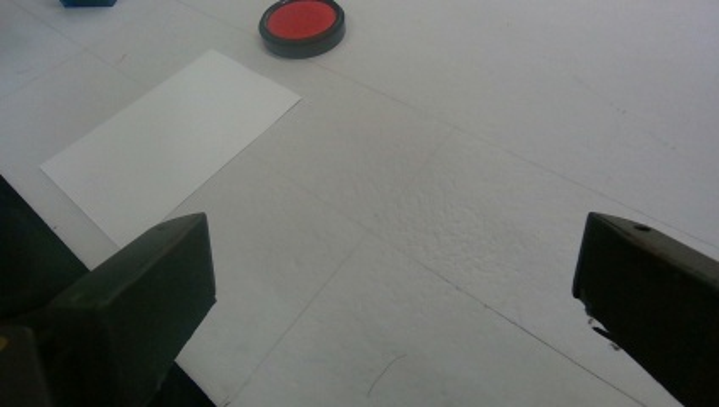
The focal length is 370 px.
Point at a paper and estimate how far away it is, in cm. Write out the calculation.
Pixel: (131, 170)
Edge pixels: (80, 207), (268, 79)
Span in pixels = √((268 − 80)² + (207 − 79)²) = 227 px
True span ≈ 14.8 cm
Distance = focal length × true span ÷ span in pixels = 370 × 14.8 ÷ 227 = 24.1 cm
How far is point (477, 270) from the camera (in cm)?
18.4
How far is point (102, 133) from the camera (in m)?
0.256
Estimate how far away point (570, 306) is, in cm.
17.1
